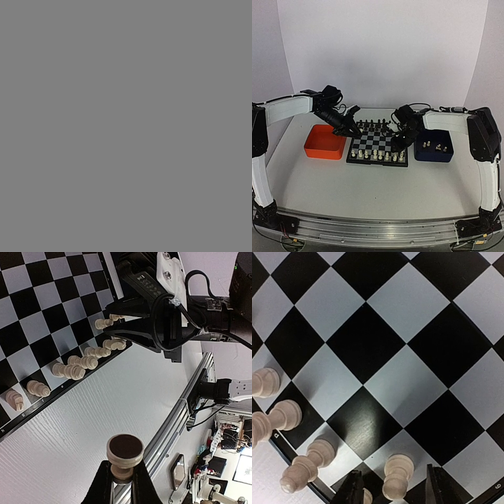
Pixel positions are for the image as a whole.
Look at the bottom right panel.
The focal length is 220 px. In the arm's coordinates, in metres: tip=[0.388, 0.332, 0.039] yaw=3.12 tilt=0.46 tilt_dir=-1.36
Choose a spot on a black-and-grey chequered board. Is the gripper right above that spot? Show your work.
Black-and-grey chequered board: pixel (407, 340)
Going straight down, the gripper lands at: (395, 475)
Gap right in the picture ≈ 0.006 m
Gap up in the picture ≈ 0.065 m
Picture right, in the arm's axes = (cos(yaw), sin(yaw)) = (cos(3.12), sin(3.12)) = (-1.000, 0.022)
Picture up, in the arm's axes = (-sin(yaw), cos(yaw)) = (-0.022, -1.000)
Move = gap right × picture right + gap up × picture up = 0.006 × (-1.000, 0.022) + 0.065 × (-0.022, -1.000) = (-0.007, -0.065) m
New position = tip + move = (0.388, 0.332) + (-0.007, -0.065) = (0.381, 0.267) m
Distance to move = √((-0.007)² + (-0.065)²) = 0.065 m
Lined up (within 0.02 m)? 0.065 ≥ 0.02, so no
